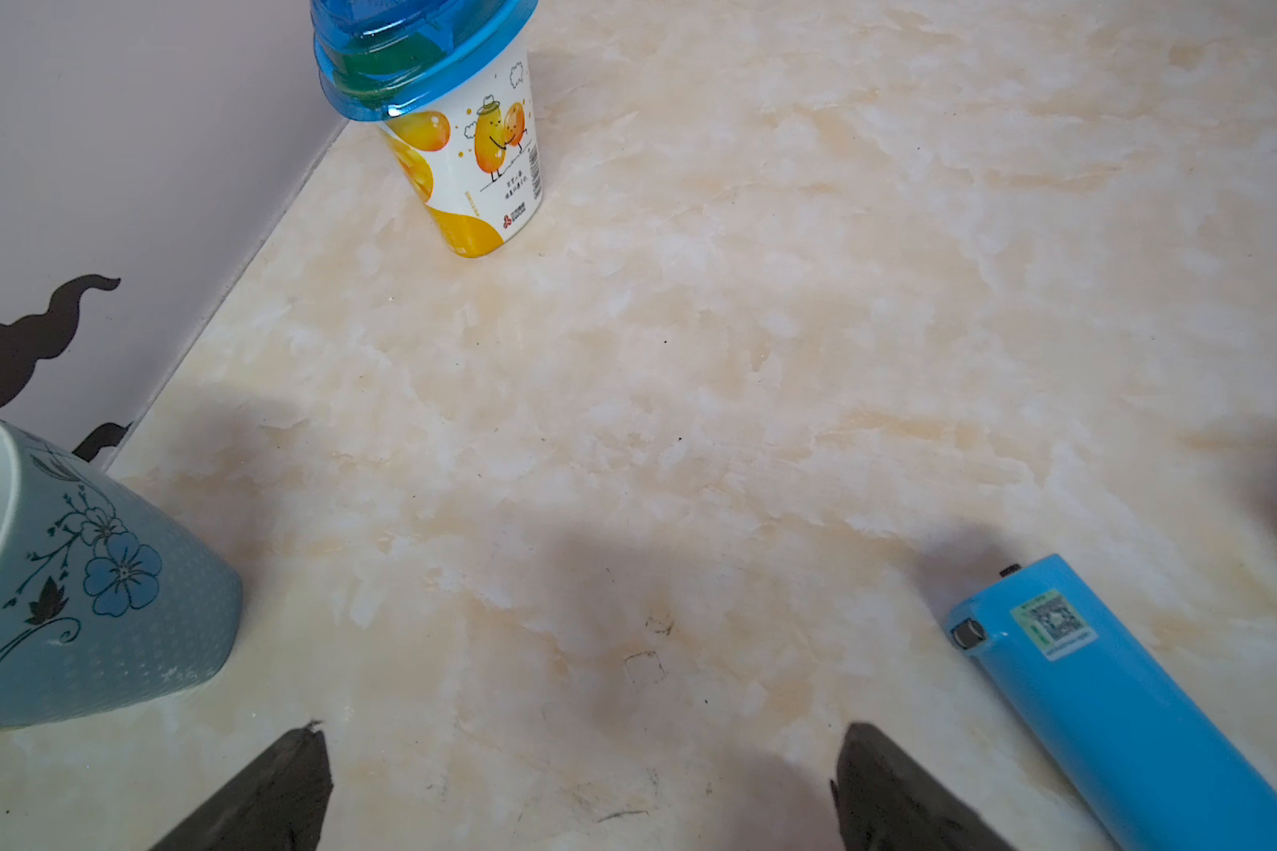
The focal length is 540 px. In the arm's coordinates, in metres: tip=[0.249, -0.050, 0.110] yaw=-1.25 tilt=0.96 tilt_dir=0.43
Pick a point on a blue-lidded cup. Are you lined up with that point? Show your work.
Blue-lidded cup: pixel (423, 59)
Spot straight below the gripper: (614, 762)
Offset right in the image ≈ -0.057 m
Offset up in the image ≈ 0.221 m
Image right, in the arm's axes = (cos(yaw), sin(yaw)) = (cos(-1.25), sin(-1.25)) = (0.315, -0.949)
Image up, in the arm's axes = (-sin(yaw), cos(yaw)) = (0.949, 0.315)
Move = offset right × image right + offset up × image up = -0.057 × (0.315, -0.949) + 0.221 × (0.949, 0.315) = (0.192, 0.124) m
New position = tip + move = (0.249, -0.050) + (0.192, 0.124) = (0.441, 0.074) m
Distance to move = √(0.192² + 0.124²) = 0.229 m
Lined up (within 0.02 m)? 0.229 ≥ 0.02, so no
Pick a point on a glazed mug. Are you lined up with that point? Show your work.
Glazed mug: pixel (5, 595)
Spot straight below the gripper: (614, 762)
Offset right in the image ≈ -0.146 m
Offset up in the image ≈ 0.035 m
Image right, in the arm's axes = (cos(yaw), sin(yaw)) = (cos(-1.25), sin(-1.25)) = (0.315, -0.949)
Image up, in the arm's axes = (-sin(yaw), cos(yaw)) = (0.949, 0.315)
Move = offset right × image right + offset up × image up = -0.146 × (0.315, -0.949) + 0.035 × (0.949, 0.315) = (-0.013, 0.150) m
New position = tip + move = (0.249, -0.050) + (-0.013, 0.150) = (0.236, 0.100) m
Distance to move = √((-0.013)² + 0.150²) = 0.151 m
Lined up (within 0.02 m)? 0.151 ≥ 0.02, so no
